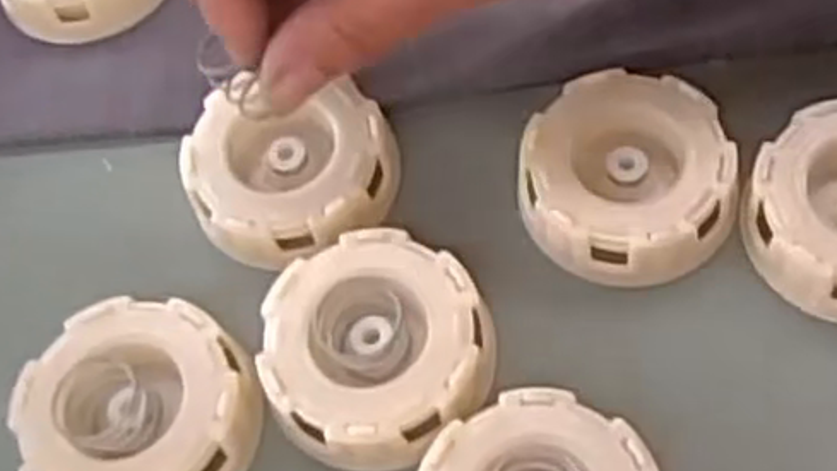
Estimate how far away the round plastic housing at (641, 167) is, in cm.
32.8
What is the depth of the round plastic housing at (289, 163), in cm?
33.5
